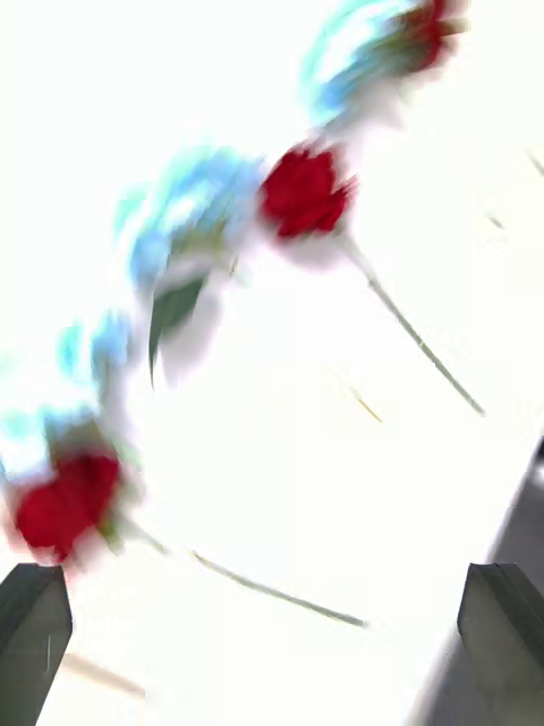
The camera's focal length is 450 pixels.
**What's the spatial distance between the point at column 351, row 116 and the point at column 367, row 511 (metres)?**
0.407 meters

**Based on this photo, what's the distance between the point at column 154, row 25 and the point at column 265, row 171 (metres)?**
0.158 meters

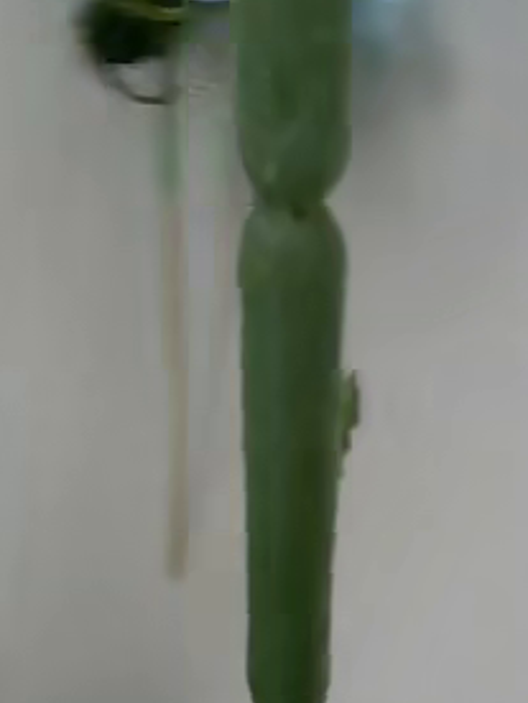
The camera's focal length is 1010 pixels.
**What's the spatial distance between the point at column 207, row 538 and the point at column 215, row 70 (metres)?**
0.182 meters

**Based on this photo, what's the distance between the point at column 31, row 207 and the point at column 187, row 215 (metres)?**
0.089 meters

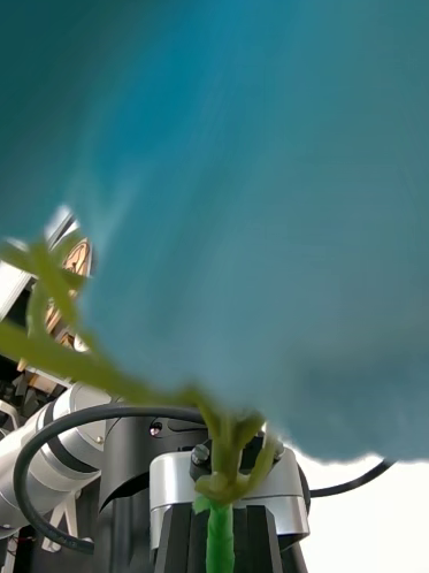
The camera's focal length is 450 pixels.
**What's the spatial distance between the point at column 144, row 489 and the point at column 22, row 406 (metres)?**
3.180 meters

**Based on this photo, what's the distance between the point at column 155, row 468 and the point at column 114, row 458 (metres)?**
0.045 meters

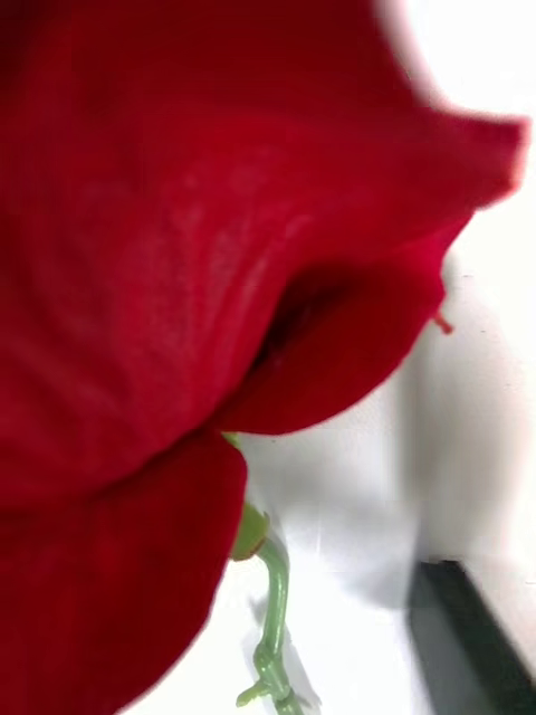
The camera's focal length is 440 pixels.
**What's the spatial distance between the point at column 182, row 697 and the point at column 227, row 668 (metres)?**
0.014 meters

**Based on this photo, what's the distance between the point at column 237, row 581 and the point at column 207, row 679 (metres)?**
0.030 meters

